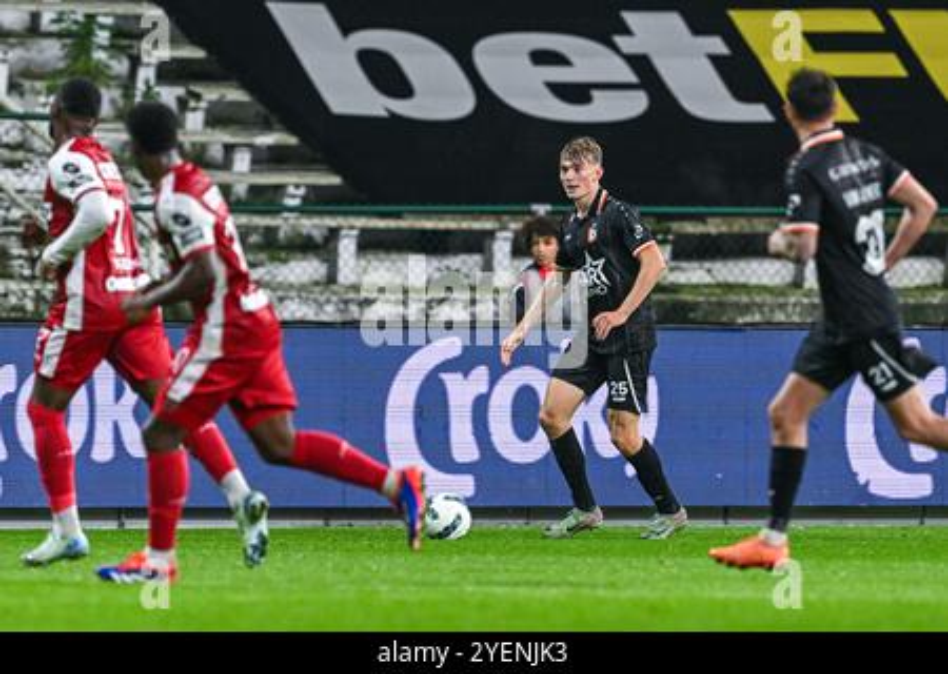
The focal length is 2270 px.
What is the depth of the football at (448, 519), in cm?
1360.9
